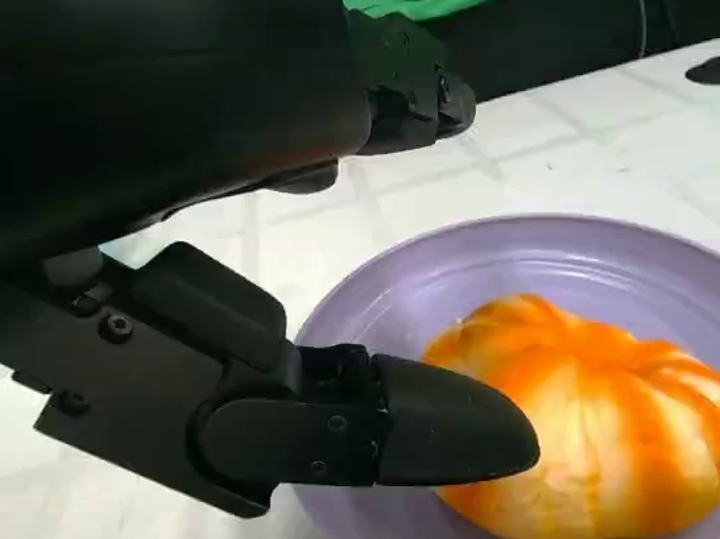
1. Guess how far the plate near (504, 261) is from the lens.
approximately 10.6 inches
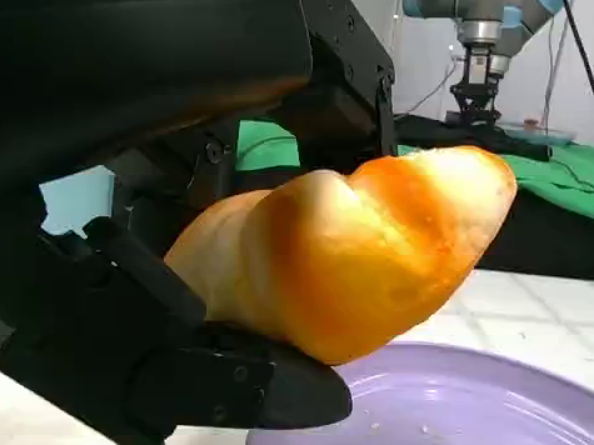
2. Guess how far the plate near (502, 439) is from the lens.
approximately 9.5 inches
